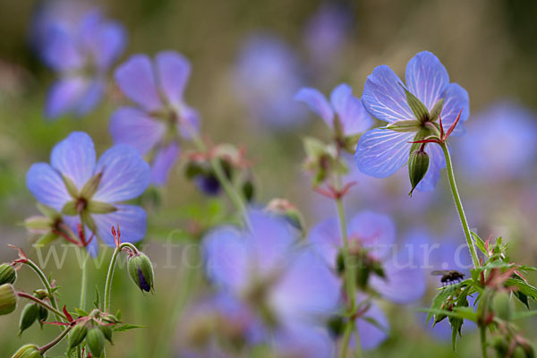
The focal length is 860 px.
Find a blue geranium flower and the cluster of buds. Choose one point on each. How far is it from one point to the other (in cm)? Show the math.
Blue geranium flower: pixel (412, 115), depth ≈ 19.6 cm
Cluster of buds: pixel (227, 166), depth ≈ 26.0 cm
Offset in the image plane ≈ 4.6 cm
Depth offset = 26.0 - 19.6 = 6.4 cm
Total distance = sqrt(offset in the image plane^2 + depth offset^2) = sqrt(4.6^2 + 6.4^2) = 7.9 cm
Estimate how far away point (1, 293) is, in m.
0.180
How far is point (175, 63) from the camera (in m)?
0.258
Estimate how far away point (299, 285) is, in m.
0.241
